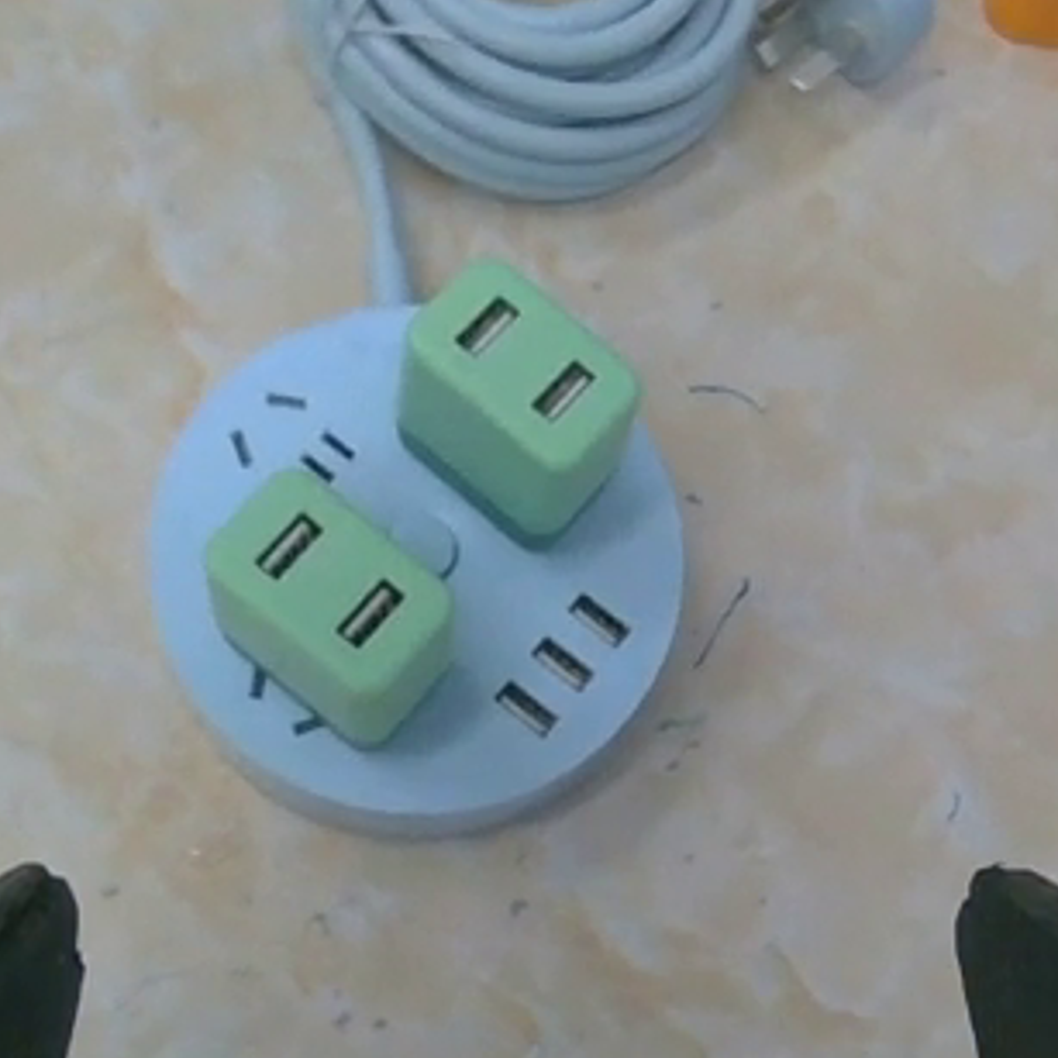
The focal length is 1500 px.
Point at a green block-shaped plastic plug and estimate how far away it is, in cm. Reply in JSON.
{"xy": [518, 384], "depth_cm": 26.2}
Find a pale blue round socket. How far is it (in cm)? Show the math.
Position in the image: (470, 770)
Edge pixels: (166, 465), (646, 706)
Span in the image = sqrt((646 - 166)**2 + (706 - 465)**2) = 537 px
True span ~ 10.7 cm
Depth = focal length * true span / span in the image = 1500 * 10.7 / 537 = 29.9 cm
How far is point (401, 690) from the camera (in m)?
0.26
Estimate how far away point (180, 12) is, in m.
0.35
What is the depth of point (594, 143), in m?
0.33
